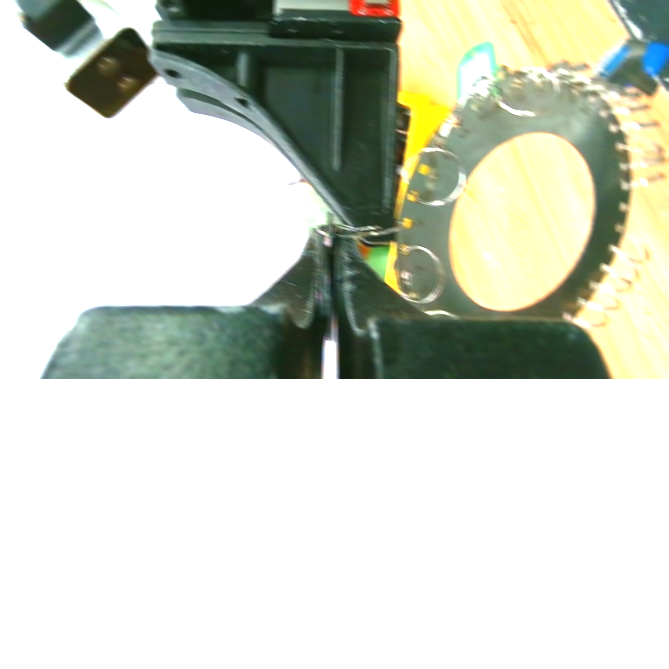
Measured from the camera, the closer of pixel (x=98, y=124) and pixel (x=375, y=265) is pixel (x=375, y=265).
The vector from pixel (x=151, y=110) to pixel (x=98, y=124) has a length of 11.8 cm.
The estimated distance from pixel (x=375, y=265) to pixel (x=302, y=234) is 39.9 cm.
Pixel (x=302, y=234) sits 89.2 cm from the camera.
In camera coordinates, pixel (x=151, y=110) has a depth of 88.4 cm.
